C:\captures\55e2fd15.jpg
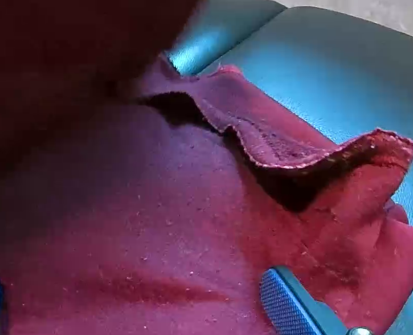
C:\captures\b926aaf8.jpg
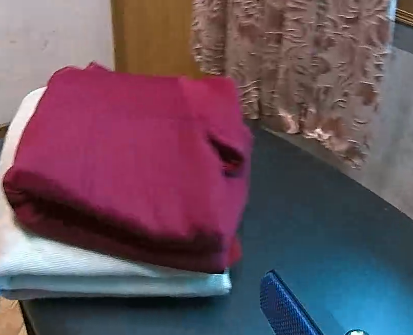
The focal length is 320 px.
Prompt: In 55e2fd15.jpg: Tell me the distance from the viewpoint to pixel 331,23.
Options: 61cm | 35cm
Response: 35cm

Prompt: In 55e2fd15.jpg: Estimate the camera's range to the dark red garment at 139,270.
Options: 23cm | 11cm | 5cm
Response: 11cm

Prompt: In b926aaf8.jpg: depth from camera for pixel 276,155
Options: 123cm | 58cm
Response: 58cm

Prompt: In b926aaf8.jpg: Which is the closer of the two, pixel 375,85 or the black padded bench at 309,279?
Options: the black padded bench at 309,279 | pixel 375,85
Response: the black padded bench at 309,279

